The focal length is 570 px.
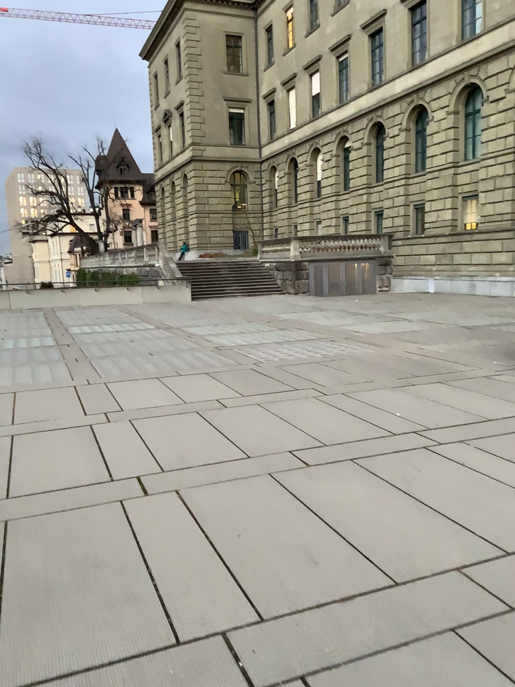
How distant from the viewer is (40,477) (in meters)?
4.44

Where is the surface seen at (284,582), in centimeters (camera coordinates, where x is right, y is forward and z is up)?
(14, 293, -127)

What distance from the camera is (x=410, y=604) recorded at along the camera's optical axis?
8.94 ft

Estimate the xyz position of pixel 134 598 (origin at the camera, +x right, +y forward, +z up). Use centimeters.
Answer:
(-61, 282, -130)

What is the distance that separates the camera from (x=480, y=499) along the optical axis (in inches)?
154

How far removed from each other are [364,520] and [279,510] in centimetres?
57

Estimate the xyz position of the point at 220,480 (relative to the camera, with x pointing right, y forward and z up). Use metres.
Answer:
(-0.28, 4.33, -1.10)

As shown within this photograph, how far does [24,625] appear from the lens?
2.62 m

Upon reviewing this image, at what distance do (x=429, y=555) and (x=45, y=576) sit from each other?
209 cm

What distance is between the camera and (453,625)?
2559 mm

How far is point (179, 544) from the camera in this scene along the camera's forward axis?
3365 mm

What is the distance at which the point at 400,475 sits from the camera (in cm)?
435

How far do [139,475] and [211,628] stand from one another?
2033 millimetres

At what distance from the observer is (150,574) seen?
304 cm

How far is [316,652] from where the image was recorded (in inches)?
94.2
